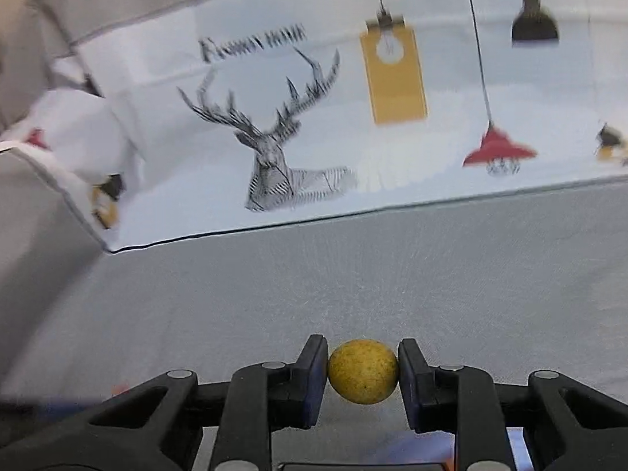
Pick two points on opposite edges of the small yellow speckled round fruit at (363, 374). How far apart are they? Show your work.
Actual size ~ 2.0 cm
Edge pixels: (363, 339), (363, 404)
Size in the image = 404 - 339 = 65 px
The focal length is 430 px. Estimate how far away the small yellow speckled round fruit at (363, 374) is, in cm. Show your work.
Depth = focal length * actual size / size in the image = 430 * 2.0 / 65 = 13.2 cm
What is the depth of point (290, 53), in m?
0.457
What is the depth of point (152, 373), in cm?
31.5
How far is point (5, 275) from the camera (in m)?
0.293
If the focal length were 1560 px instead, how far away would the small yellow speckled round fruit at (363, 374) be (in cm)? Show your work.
Depth = focal length * actual size / size in the image = 1560 * 2.0 / 65 = 48.0 cm
